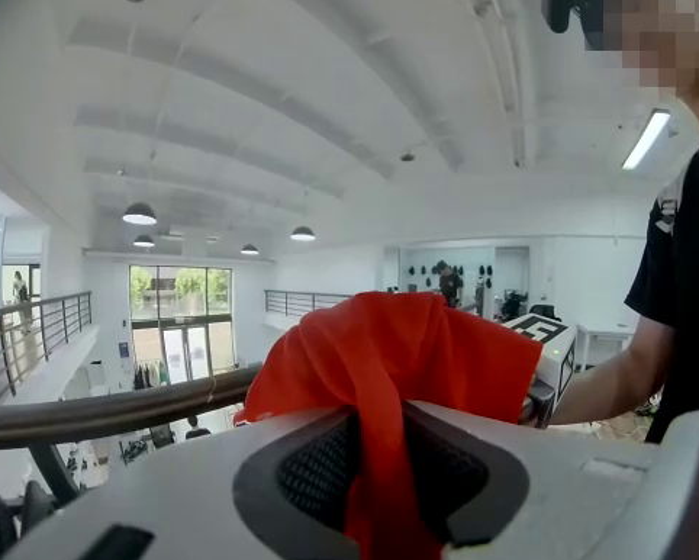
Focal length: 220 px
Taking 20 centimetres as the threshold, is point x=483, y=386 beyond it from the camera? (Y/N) N
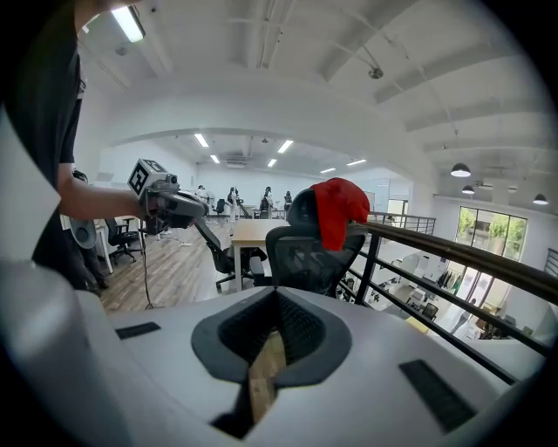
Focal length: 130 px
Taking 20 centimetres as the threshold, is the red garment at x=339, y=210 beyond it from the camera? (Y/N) Y
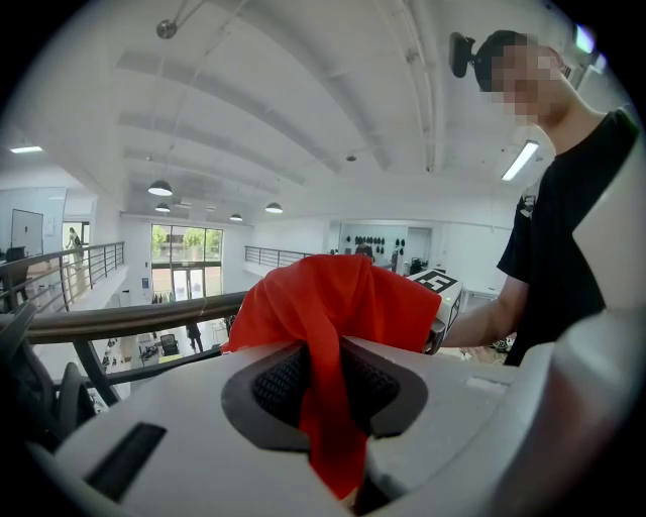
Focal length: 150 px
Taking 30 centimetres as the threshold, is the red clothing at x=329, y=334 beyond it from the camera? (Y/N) N
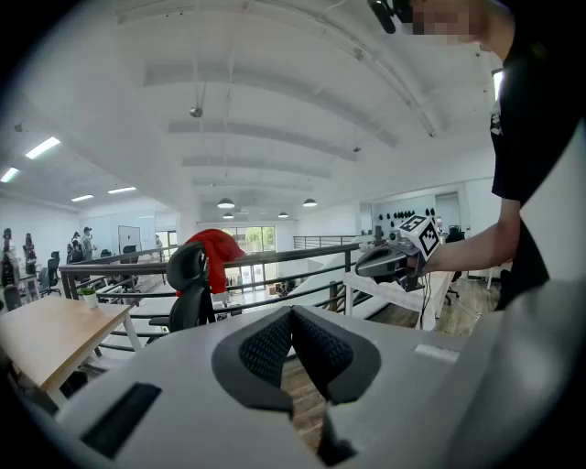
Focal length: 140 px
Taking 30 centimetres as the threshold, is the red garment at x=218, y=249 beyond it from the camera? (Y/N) Y
